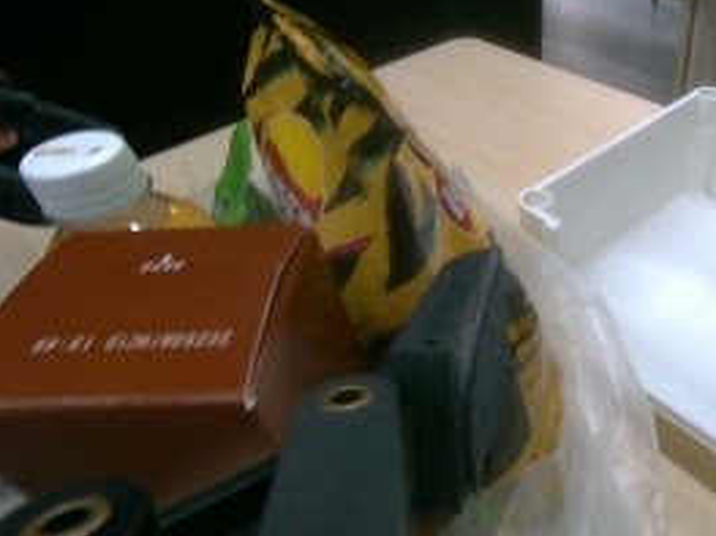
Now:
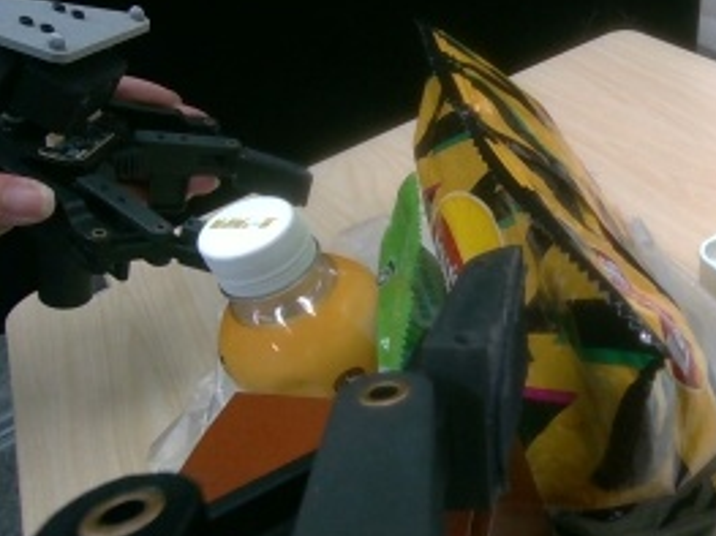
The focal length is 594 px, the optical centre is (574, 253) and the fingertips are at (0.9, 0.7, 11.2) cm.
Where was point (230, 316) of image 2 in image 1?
[55, 245]
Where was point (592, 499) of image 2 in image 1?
[386, 302]
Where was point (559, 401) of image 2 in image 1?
[359, 249]
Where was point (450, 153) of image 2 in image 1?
[274, 86]
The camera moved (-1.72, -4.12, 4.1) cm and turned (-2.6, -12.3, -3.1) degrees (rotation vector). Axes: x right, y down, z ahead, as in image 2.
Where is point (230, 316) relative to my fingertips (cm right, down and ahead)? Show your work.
Same point in image 1: (55, 245)
Lens distortion: small
Corrected for the turn = (55, 245) rotated by (2.6, 12.3, 3.1) degrees = (248, 200)
Disparity in y = 200 - 316 = -116 px
Pixels from centre = 200 - 253 = -53 px
Depth = (focal length × move down - pixels from centre × move ahead) / disparity = (594 × (-4.12) - (-53) × 4.1) / (-116) = (-2447.28 - (-217.3)) / (-116) = -2229.98 / (-116) = 19.2 cm
Right of the camera = (x - centre x) × depth / focal length = (230 - 574) × 19.2 / 594 = -11.1 cm
Down from the camera = (y - centre y) × depth / focal length = (316 - 253) × 19.2 / 594 = 2.0 cm
From the fingertips = (right, down, depth) - fingertips = (-11.1, 2.0, 19.2) - (0.9, 0.7, 11.2) = (-12.0, 1.3, 8.0) cm
Between the fingers? no
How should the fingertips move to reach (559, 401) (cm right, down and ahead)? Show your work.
Same point in image 1: (359, 249)
Lens distortion: small
Corrected for the turn = (359, 249) rotated by (2.6, 12.3, 3.1) degrees = (496, 215)
Disparity in y = 215 - 401 = -186 px
Pixels from centre = 215 - 253 = -38 px
Depth = (focal length × move down - pixels from centre × move ahead) / disparity = (594 × (-4.12) - (-38) × 4.1) / (-186) = (-2447.28 - (-155.8)) / (-186) = -2291.48 / (-186) = 12.3 cm
Right of the camera = (x - centre x) × depth / focal length = (559 - 574) × 12.3 / 594 = -0.3 cm
Down from the camera = (y - centre y) × depth / focal length = (401 - 253) × 12.3 / 594 = 3.1 cm
From the fingertips = (right, down, depth) - fingertips = (-0.3, 3.1, 12.3) - (0.9, 0.7, 11.2) = (-1.2, 2.4, 1.1) cm
Between the fingers? no
